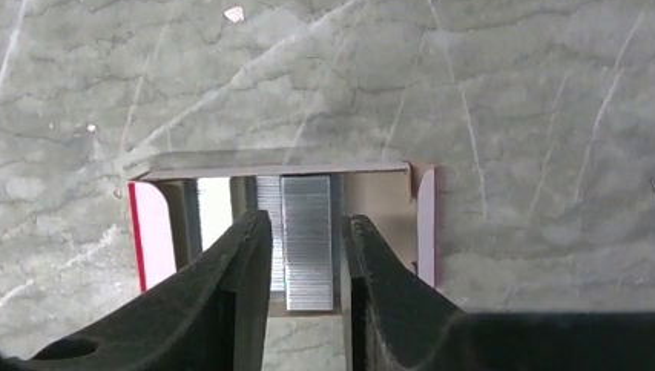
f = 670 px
Seen from the camera, the spot at (89, 247) lies at a depth of 18.2 cm.
The scene depth at the spot at (450, 183) is 17.2 cm.
The distance from the camera to the spot at (361, 63) is 16.4 cm.
The real-world distance between the spot at (215, 362) and the spot at (28, 265) is approximately 11.8 cm.
The spot at (215, 362) is at a depth of 8.9 cm.
